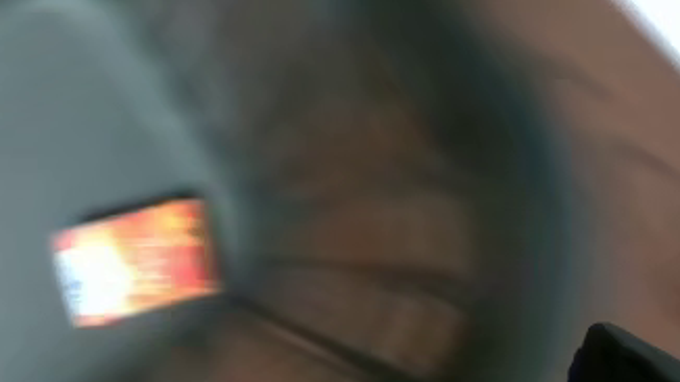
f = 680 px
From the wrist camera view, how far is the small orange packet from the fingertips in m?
0.299 meters
